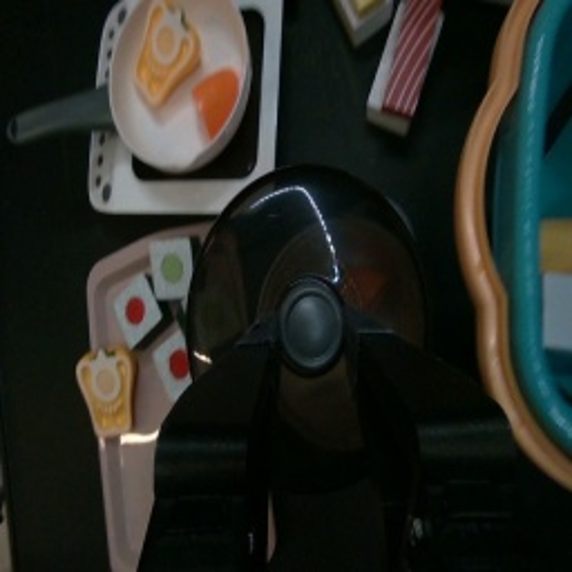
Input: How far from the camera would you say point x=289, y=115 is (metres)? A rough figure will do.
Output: About 0.31 metres
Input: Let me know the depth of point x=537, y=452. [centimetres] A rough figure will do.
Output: About 15 centimetres
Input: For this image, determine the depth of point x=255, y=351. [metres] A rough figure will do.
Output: About 0.11 metres
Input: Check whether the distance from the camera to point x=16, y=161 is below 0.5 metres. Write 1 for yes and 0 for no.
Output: 1
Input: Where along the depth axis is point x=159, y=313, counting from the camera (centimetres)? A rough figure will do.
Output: About 29 centimetres
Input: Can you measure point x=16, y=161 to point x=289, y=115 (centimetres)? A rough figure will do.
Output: About 29 centimetres
